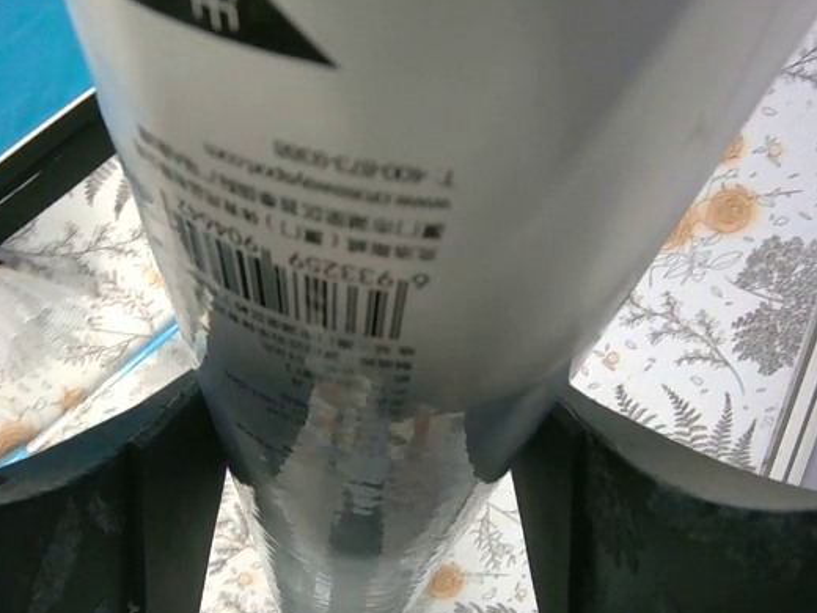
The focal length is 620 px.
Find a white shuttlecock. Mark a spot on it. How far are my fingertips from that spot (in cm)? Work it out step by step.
Where the fingertips would meet: pixel (364, 370), depth ≈ 14.9 cm
White shuttlecock: pixel (36, 315), depth ≈ 38.7 cm
Ahead = object depth − fingertip depth = 38.7 − 14.9 = 23.8 cm
Right of the fingertips ≈ -21.0 cm
Down from the fingertips ≈ -0.3 cm
Distance = √(ahead² + right² + down²) = √(23.8² + (-21.0)² + (-0.3)²) = 31.7 cm
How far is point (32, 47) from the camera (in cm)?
34.3
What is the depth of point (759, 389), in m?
0.400
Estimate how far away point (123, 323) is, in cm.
38.9
